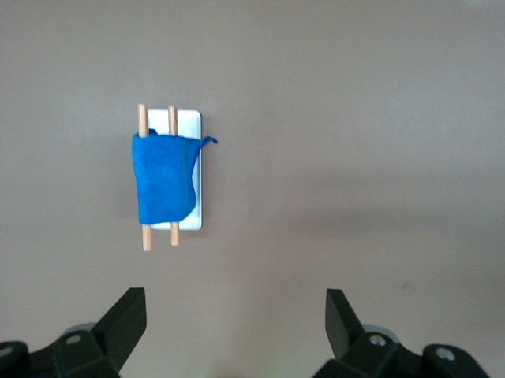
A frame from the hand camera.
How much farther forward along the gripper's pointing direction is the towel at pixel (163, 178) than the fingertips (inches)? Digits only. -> 13.6
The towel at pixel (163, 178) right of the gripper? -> Nope
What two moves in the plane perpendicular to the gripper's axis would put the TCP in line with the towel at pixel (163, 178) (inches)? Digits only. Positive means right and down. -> (-5.5, -2.2)
